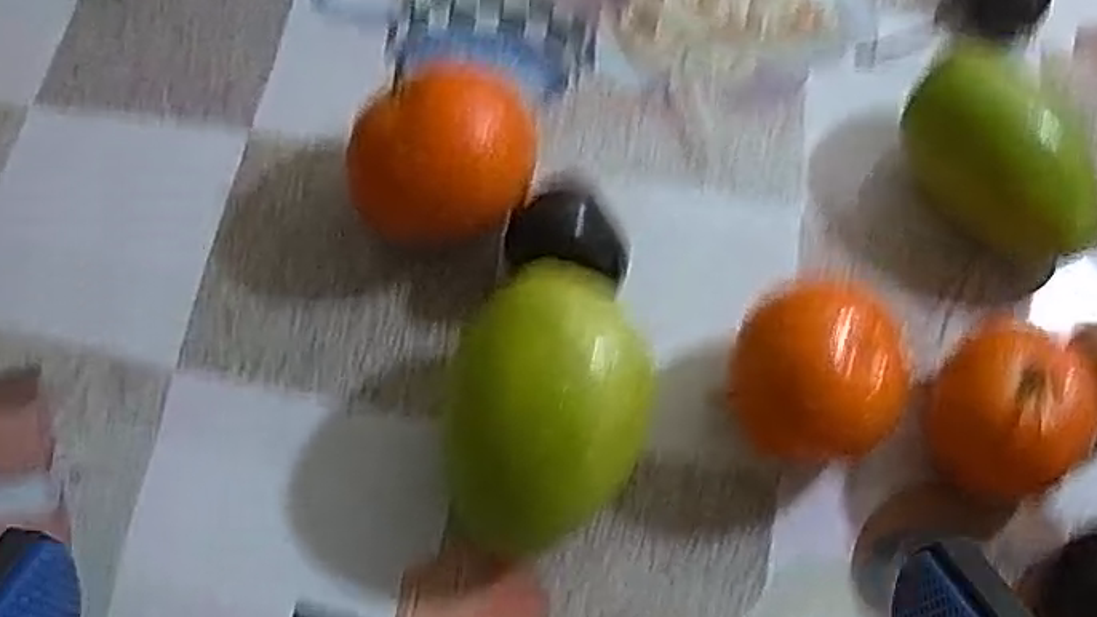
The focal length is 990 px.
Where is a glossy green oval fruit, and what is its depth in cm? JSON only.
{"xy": [554, 376], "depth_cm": 17.1}
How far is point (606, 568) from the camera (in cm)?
18.9
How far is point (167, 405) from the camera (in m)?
0.210
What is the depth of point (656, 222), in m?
0.220
